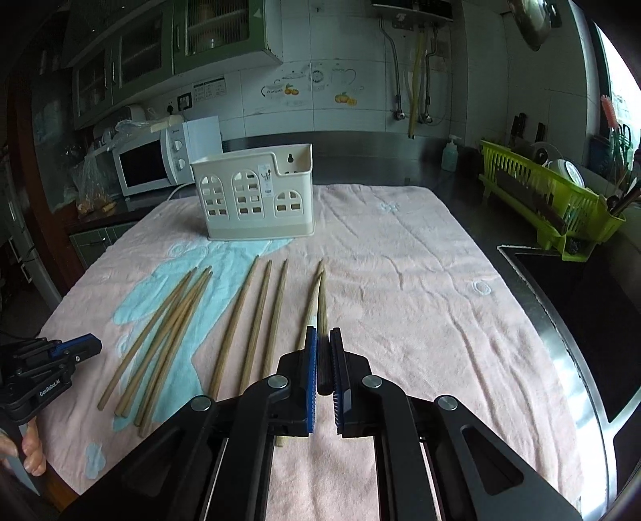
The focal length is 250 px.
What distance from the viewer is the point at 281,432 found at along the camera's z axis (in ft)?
0.216

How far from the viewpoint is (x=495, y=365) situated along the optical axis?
19.2 cm

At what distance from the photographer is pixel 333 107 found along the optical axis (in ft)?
3.068

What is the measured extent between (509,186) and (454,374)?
58.3 cm

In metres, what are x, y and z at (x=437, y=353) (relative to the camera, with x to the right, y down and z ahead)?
(0.117, 0.080, 0.216)

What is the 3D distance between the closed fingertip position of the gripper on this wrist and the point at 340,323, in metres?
0.131

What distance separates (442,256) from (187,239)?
45.1 cm

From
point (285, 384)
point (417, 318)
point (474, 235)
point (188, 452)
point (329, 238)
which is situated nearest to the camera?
point (188, 452)

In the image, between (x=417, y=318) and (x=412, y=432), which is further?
(x=417, y=318)

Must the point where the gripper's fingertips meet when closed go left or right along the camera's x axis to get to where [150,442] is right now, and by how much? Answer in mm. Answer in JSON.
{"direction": "left", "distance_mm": 50}

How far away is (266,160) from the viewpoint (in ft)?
1.064

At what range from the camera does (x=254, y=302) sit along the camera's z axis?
0.286 meters

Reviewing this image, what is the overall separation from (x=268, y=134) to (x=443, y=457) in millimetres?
1231

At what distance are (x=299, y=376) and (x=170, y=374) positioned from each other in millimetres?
200

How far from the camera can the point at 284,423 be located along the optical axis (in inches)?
2.55

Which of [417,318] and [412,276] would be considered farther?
[412,276]

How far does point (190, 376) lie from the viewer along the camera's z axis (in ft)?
0.674

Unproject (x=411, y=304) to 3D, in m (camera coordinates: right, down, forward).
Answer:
(0.106, 0.037, 0.270)

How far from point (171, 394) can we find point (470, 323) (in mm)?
326

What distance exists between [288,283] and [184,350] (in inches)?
5.96

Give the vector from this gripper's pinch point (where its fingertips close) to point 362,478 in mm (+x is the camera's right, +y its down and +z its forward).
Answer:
(30, 113, 2)

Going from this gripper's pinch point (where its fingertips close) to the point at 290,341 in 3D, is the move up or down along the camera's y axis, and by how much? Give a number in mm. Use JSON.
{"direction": "down", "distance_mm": 32}

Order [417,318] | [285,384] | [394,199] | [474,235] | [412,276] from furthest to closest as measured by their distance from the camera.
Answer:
[394,199]
[474,235]
[412,276]
[417,318]
[285,384]

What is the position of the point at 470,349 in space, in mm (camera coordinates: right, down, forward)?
(156, 80, 213)

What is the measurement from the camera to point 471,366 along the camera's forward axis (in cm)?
19.7

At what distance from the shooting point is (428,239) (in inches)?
15.08
